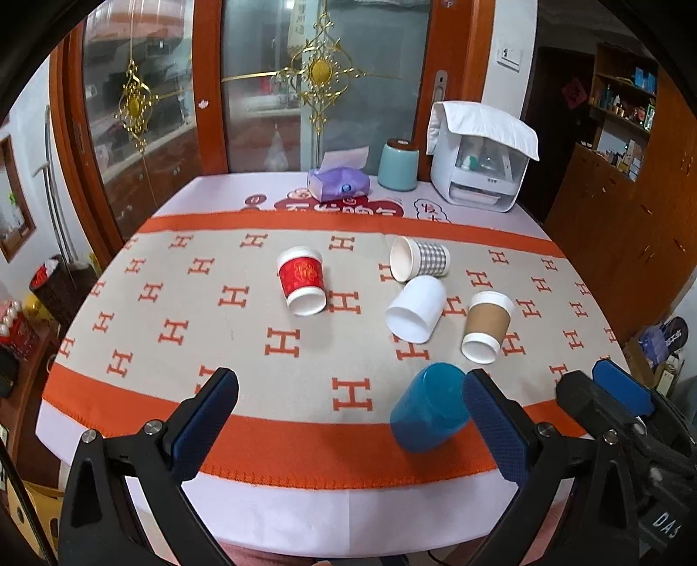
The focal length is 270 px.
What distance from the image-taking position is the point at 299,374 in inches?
12.66

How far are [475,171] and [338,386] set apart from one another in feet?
2.086

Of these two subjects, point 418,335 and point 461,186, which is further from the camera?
point 461,186

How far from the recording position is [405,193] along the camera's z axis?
0.711 meters

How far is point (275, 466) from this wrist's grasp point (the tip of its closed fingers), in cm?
19.9

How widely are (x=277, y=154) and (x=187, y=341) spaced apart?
2.245 feet

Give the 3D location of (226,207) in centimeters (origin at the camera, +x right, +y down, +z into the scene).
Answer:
(-30.5, -22.3, 60.3)

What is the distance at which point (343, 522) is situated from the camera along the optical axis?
0.200m

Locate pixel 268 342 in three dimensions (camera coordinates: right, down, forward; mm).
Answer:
(-106, 64, 349)

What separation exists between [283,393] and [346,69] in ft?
2.683

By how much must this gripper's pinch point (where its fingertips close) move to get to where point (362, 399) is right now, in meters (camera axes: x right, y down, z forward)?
(0.018, 0.089, 0.174)

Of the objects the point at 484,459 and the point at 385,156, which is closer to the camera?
the point at 484,459

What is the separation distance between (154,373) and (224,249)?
0.275m

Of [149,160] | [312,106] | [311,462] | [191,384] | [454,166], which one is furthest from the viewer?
[149,160]

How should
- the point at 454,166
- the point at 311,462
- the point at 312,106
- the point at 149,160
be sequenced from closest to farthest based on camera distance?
the point at 311,462 → the point at 454,166 → the point at 312,106 → the point at 149,160

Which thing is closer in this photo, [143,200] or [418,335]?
[418,335]

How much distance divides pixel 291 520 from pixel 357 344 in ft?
0.790

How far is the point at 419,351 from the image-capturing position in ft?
1.172

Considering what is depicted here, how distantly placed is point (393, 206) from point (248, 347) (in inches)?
19.33

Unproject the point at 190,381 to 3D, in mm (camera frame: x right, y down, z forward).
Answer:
(-205, 112, 294)

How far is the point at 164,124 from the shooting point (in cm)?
132.8

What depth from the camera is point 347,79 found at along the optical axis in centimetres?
59.4

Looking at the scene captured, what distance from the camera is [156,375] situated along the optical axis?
0.288 meters

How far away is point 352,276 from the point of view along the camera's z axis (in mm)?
451

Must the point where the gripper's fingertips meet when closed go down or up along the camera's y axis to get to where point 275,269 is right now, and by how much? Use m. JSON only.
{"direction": "up", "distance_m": 0.079}

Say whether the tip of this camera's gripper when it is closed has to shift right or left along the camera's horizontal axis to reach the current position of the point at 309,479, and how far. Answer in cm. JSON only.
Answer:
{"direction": "left", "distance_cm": 3.9}

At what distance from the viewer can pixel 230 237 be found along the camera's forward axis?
0.510 m
